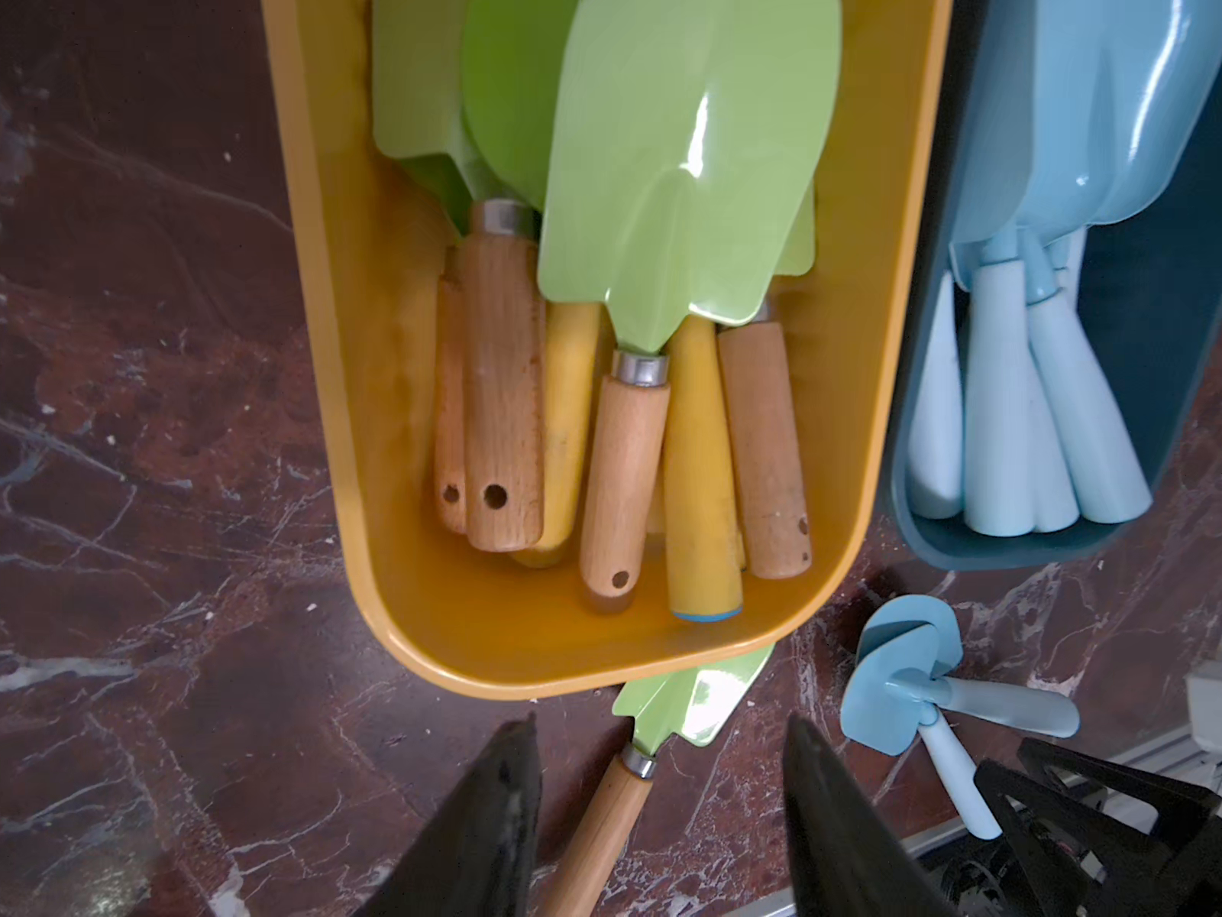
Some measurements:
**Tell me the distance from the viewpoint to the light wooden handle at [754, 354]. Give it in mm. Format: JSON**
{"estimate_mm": 168}

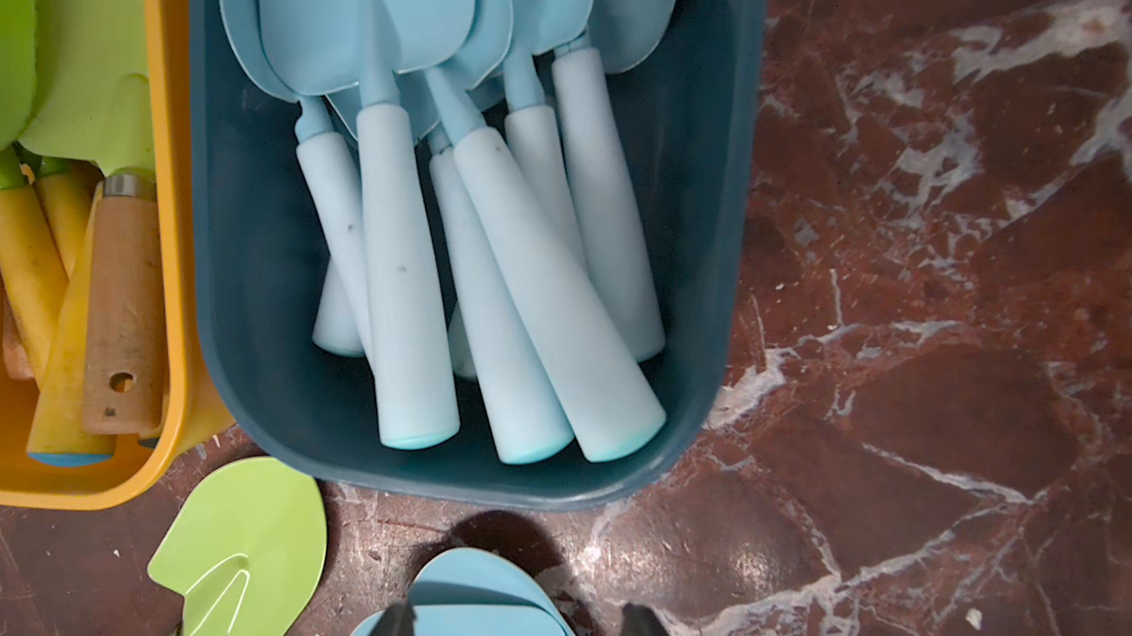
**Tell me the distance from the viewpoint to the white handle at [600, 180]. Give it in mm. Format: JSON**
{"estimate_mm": 176}

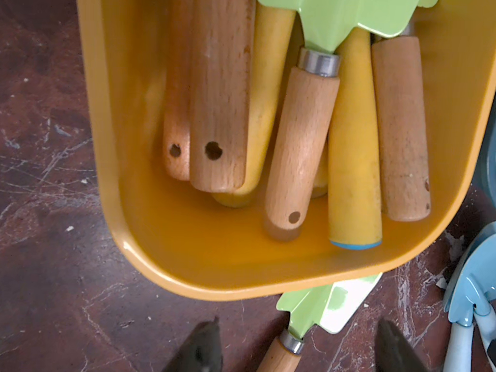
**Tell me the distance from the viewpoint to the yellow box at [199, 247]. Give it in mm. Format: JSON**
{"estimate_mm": 146}

